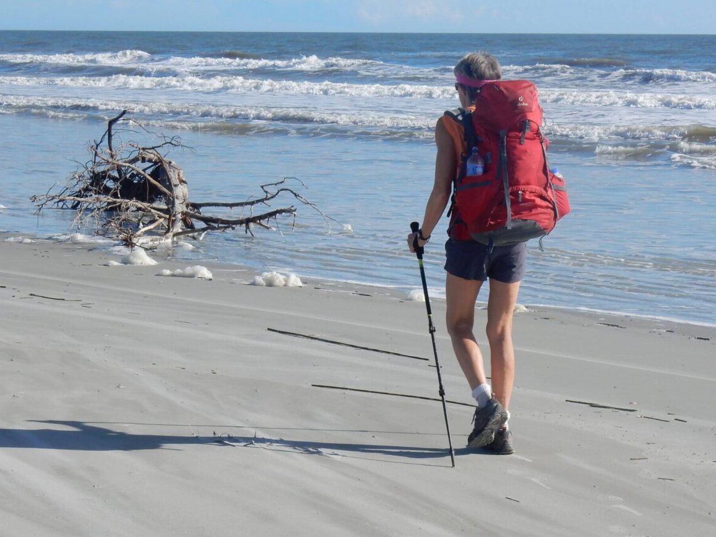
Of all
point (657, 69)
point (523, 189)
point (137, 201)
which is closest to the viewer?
point (523, 189)

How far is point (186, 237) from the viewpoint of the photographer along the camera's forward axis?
18.7 metres

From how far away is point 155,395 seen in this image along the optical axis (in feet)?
27.1

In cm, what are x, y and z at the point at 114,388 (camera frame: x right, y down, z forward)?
(-111, 55, 836)

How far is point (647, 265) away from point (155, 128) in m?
28.0

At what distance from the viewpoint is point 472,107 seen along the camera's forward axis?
22.9ft

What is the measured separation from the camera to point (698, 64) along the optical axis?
80.3 metres

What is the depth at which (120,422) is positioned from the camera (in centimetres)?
753

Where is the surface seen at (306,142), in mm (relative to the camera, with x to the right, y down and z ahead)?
(-1049, -2556, 37111)

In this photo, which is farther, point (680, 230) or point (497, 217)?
point (680, 230)

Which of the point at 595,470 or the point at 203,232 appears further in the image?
the point at 203,232

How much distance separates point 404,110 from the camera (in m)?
49.7

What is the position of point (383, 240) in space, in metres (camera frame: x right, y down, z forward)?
(0.25, -0.28, 18.07)

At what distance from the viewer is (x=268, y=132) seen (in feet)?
135

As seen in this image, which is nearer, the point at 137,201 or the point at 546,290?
the point at 546,290

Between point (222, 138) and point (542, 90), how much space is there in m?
25.1

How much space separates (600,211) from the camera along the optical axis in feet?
70.3

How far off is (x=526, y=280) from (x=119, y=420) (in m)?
8.03

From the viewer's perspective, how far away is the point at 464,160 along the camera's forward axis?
685 cm

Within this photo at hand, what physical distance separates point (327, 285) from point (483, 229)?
7802mm

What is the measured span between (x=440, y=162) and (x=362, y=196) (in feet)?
52.9

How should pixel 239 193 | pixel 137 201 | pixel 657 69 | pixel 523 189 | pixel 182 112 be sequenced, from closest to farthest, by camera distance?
pixel 523 189 < pixel 137 201 < pixel 239 193 < pixel 182 112 < pixel 657 69

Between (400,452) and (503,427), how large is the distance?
43cm
